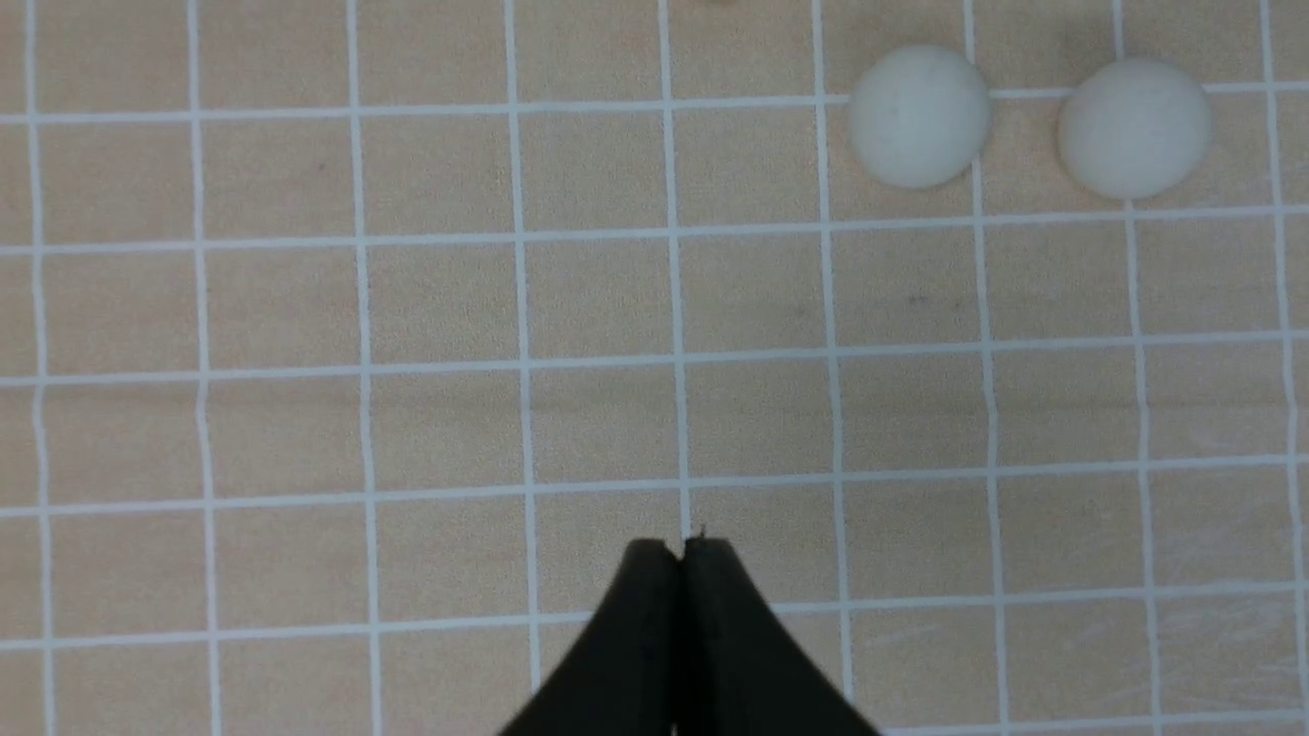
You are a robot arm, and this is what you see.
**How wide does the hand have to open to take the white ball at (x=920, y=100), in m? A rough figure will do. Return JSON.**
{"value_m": 0.04}

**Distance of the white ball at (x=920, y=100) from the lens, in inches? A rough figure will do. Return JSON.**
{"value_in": 10}

